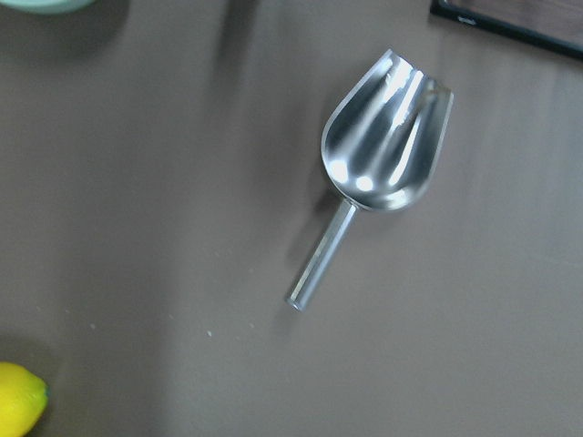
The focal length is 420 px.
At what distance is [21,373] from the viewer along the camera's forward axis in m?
0.321

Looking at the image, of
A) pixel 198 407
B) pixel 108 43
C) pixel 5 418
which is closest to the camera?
pixel 5 418

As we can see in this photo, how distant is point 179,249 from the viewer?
0.361m

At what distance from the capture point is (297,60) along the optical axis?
1.207 ft

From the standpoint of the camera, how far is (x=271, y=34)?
1.194 feet

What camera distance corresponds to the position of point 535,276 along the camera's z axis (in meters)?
0.407

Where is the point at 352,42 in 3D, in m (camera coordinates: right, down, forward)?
(0.054, -0.155, 0.374)

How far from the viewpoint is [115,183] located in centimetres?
35.1

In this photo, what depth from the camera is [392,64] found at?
35.8 cm

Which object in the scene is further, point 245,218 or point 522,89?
point 522,89

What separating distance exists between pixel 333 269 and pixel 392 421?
15.6 cm

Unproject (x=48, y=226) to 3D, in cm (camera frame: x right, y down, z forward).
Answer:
(-20.0, 0.7, 34.6)

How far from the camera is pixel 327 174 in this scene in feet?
1.080

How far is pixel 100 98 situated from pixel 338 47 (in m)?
0.207

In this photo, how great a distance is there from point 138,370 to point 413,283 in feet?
0.837

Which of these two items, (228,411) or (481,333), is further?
(481,333)

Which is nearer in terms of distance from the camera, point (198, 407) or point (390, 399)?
point (198, 407)

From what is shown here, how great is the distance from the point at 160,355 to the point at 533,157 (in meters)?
0.388

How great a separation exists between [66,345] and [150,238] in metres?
0.113

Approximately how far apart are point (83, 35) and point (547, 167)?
43.2 cm

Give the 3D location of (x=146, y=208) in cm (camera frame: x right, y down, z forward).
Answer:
(-12.4, -0.7, 35.6)

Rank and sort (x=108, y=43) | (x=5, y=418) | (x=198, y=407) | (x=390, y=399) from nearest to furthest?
(x=5, y=418)
(x=108, y=43)
(x=198, y=407)
(x=390, y=399)

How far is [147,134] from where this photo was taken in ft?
1.159
